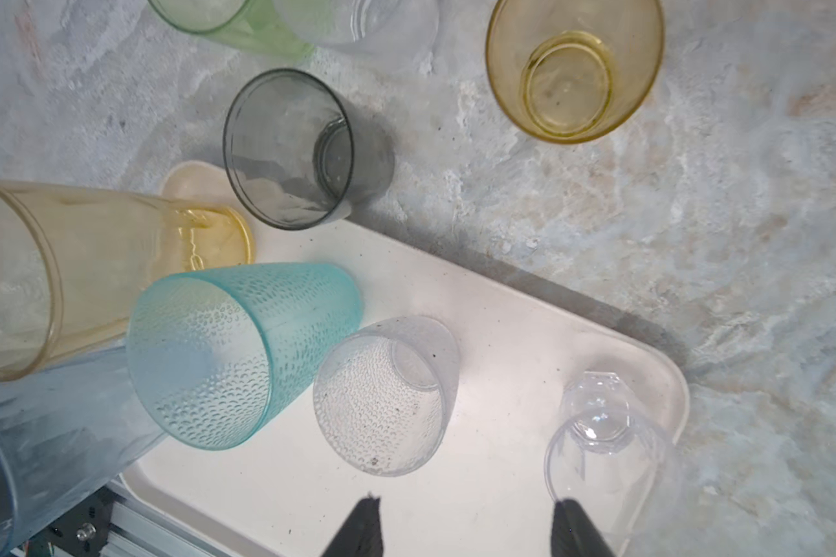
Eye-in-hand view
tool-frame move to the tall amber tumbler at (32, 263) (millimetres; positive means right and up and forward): (-189, 10, 103)
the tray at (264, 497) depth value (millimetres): 350
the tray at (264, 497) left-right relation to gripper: left
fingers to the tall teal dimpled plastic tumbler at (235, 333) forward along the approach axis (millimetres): 101
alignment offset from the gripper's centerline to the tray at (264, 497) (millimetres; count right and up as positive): (-169, -217)
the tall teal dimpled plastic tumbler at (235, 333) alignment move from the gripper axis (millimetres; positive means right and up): (-108, -21)
